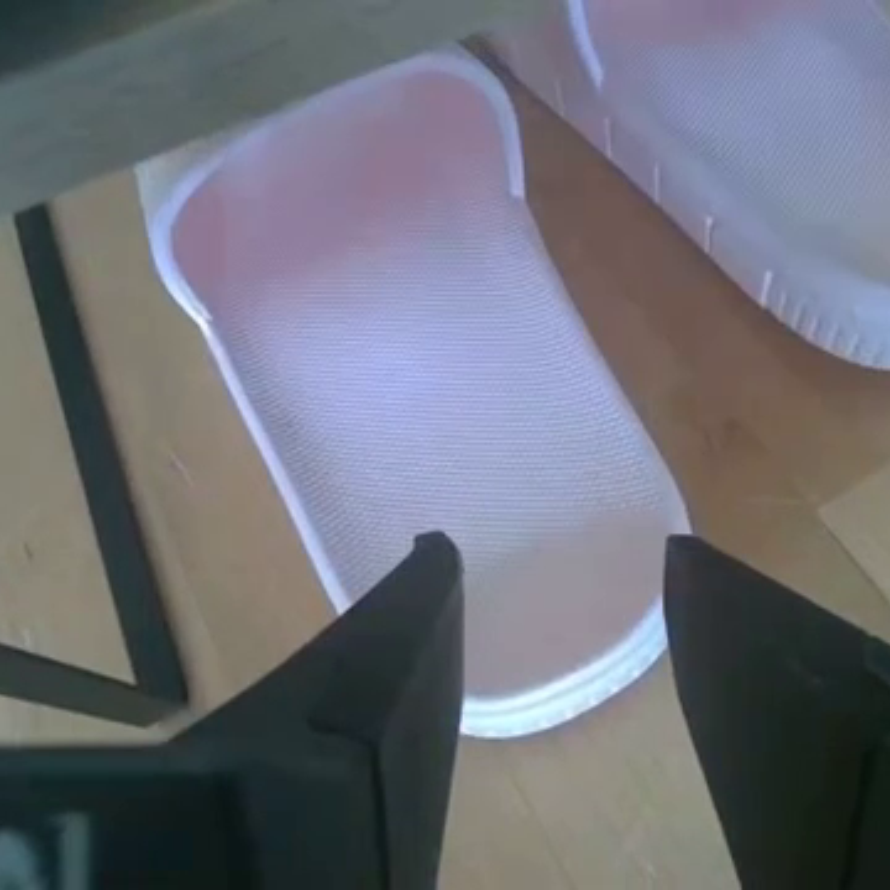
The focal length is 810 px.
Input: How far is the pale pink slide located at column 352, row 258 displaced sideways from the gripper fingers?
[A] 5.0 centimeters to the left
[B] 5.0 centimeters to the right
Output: [A] 5.0 centimeters to the left
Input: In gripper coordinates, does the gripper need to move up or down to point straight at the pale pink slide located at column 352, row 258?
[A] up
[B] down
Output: [A] up
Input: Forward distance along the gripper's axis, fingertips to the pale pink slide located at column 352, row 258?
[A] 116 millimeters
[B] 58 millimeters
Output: [A] 116 millimeters
